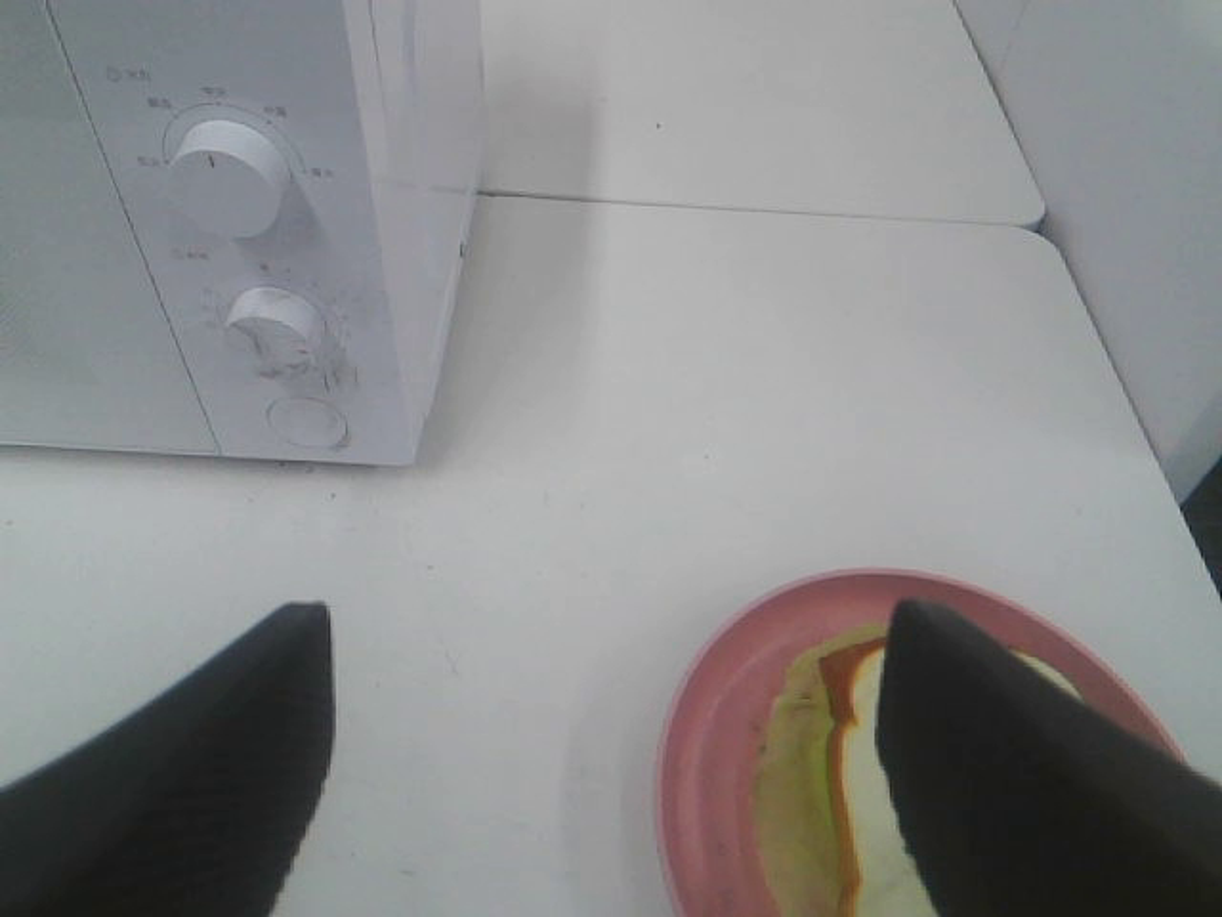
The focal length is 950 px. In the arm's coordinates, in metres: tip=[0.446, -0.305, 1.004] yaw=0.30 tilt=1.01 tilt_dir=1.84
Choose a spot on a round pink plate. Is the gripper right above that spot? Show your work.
Round pink plate: at (697, 767)
Going straight down, the gripper lands: below the image
Offset right in the image ≈ 0.055 m
Offset up in the image ≈ 0.074 m
Image right, in the arm's axes = (cos(yaw), sin(yaw)) = (cos(0.30), sin(0.30)) = (0.955, 0.296)
Image up, in the arm's axes = (-sin(yaw), cos(yaw)) = (-0.296, 0.955)
Move = offset right × image right + offset up × image up = 0.055 × (0.955, 0.296) + 0.074 × (-0.296, 0.955) = (0.031, 0.087) m
Goal = tip + move = (0.446, -0.305) + (0.031, 0.087) = (0.477, -0.218) m
Distance to move = √(0.031² + 0.087²) = 0.092 m
Lined up (within 0.02 m)? 0.092 ≥ 0.02, so no
